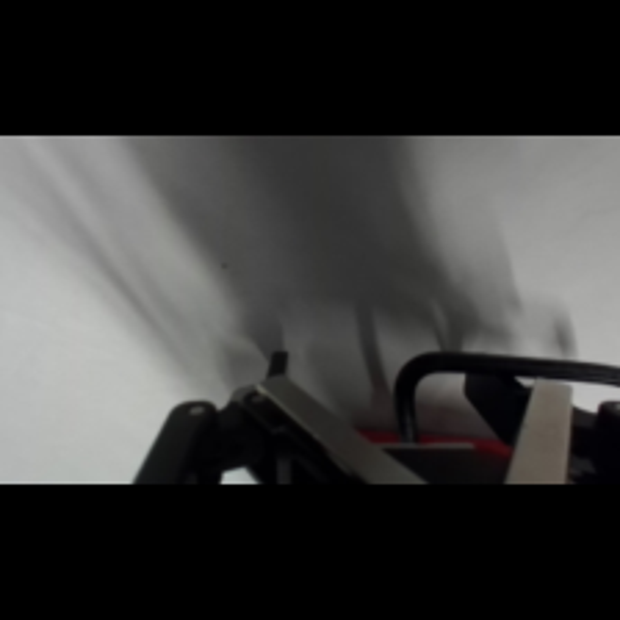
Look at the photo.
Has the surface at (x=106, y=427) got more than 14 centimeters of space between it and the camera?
Yes
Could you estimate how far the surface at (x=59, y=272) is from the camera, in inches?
Approx. 5.8 inches
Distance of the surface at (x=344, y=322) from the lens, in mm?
Approx. 161 millimeters
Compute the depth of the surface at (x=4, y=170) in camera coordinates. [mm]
Approx. 133 millimeters
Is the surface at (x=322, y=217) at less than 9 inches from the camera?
Yes
